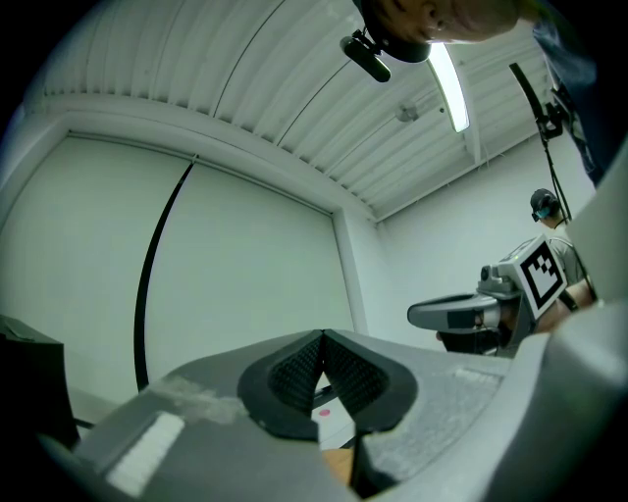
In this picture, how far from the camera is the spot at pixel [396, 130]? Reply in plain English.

Roughly 1.24 m from the viewpoint.

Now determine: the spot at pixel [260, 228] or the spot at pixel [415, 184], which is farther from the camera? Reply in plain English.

Looks like the spot at pixel [415, 184].

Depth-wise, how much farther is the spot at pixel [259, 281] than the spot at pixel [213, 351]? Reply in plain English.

It's 0.36 m deeper.

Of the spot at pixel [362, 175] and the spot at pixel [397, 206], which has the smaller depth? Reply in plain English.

It looks like the spot at pixel [362, 175] is nearer.

